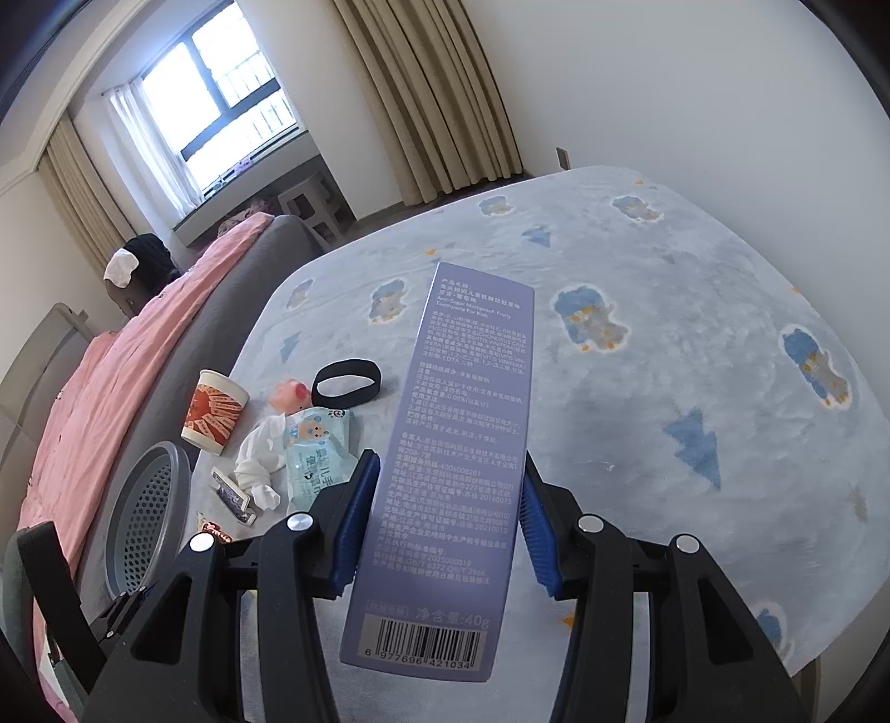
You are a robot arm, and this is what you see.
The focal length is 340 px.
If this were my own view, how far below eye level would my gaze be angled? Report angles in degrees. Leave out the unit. 43
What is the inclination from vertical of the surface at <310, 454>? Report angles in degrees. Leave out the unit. 77
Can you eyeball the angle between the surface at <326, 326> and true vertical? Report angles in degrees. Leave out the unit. 90
